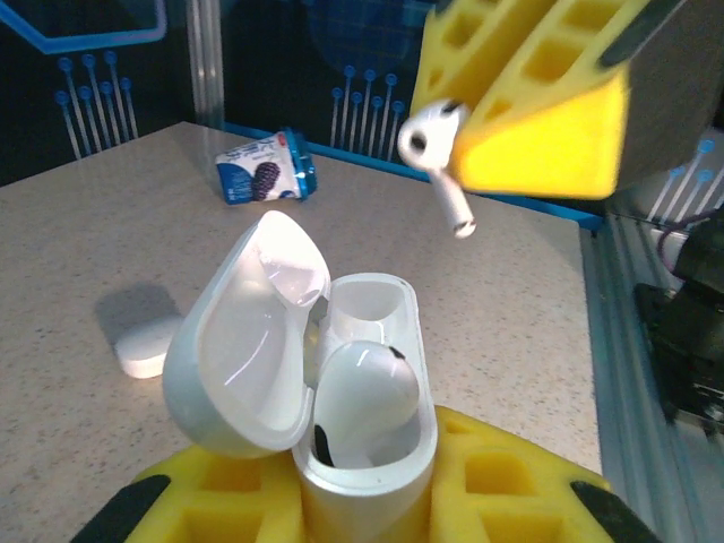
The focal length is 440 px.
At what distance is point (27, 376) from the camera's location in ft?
1.062

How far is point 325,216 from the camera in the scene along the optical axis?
0.575 metres

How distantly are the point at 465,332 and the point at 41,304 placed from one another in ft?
1.264

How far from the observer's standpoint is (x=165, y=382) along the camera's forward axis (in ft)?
0.179

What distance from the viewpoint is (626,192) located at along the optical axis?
2.190 feet

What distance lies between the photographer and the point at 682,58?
0.090 m

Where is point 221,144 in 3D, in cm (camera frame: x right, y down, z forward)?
(-23.7, -21.4, 74.0)

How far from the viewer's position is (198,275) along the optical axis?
0.445m

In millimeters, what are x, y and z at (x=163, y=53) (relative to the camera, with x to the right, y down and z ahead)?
(-328, -359, 722)

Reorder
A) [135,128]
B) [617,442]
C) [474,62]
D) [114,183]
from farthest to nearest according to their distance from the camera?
[135,128]
[114,183]
[617,442]
[474,62]

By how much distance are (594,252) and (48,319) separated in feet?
2.090

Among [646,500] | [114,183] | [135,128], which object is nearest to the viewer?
[646,500]

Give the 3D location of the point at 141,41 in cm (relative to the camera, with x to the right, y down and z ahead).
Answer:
(-34.1, -35.6, 67.5)

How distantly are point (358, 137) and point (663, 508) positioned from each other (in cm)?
66.1

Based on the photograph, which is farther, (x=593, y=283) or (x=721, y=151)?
(x=721, y=151)

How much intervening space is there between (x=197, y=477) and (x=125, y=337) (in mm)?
312

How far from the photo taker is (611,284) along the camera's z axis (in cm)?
53.9

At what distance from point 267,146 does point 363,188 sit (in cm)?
17.0

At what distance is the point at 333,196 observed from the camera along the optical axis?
2.062ft

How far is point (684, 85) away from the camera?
0.316ft

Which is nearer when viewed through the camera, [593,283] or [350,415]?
[350,415]

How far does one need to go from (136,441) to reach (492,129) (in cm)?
30.2
